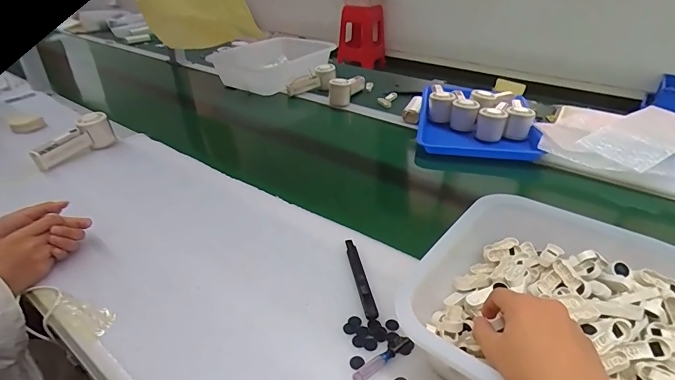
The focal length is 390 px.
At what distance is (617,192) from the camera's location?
2.356 ft

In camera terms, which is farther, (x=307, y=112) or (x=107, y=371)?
(x=307, y=112)

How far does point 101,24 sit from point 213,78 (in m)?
0.879

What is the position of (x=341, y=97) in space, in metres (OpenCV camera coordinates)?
(0.012, -0.240, 1.025)

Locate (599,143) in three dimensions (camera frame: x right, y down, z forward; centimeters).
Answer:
(48.9, -8.7, 73.4)

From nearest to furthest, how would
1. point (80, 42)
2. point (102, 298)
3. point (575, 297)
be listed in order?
point (575, 297), point (102, 298), point (80, 42)

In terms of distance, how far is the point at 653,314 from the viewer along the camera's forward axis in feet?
1.250

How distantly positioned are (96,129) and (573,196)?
96.9 cm

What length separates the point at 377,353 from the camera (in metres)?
0.409

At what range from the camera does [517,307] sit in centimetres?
31.2

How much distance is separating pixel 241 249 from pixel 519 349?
45.4 centimetres

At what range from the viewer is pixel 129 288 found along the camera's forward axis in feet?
1.822

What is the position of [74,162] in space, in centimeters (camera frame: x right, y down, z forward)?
(-52.1, -5.5, 77.8)

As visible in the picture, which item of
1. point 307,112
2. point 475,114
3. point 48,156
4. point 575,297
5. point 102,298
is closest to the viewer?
point 575,297

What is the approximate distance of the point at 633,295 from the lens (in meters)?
0.394

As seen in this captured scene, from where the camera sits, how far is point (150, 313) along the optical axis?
549 mm

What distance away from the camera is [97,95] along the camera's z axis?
2139 mm

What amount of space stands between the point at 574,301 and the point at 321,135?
2.648 feet

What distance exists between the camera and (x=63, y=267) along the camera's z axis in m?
0.529

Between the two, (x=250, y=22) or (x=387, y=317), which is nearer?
(x=387, y=317)

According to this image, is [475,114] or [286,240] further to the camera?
[475,114]

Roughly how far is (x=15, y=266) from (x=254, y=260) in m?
0.294

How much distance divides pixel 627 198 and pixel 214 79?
118.9 cm
